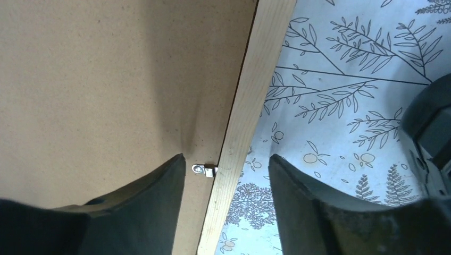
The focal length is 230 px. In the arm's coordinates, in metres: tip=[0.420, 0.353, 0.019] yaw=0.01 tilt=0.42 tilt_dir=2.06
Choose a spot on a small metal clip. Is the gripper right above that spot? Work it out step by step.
Small metal clip: pixel (209, 170)
Going straight down, the gripper lands at: (226, 158)
Offset right in the picture ~ -0.012 m
Offset up in the picture ~ -0.014 m
Picture right, in the arm's axes = (cos(yaw), sin(yaw)) = (cos(0.01), sin(0.01)) = (1.000, 0.010)
Picture up, in the arm's axes = (-sin(yaw), cos(yaw)) = (-0.010, 1.000)
Move = offset right * picture right + offset up * picture up = -0.012 * (1.000, 0.010) + (-0.014) * (-0.010, 1.000) = (-0.012, -0.014) m
Target = tip + move = (0.420, 0.353) + (-0.012, -0.014) = (0.408, 0.339) m
Length of the move = sqrt((-0.012)**2 + (-0.014)**2) = 0.018 m
Lined up (within 0.02 m)? 0.018 < 0.02, so yes
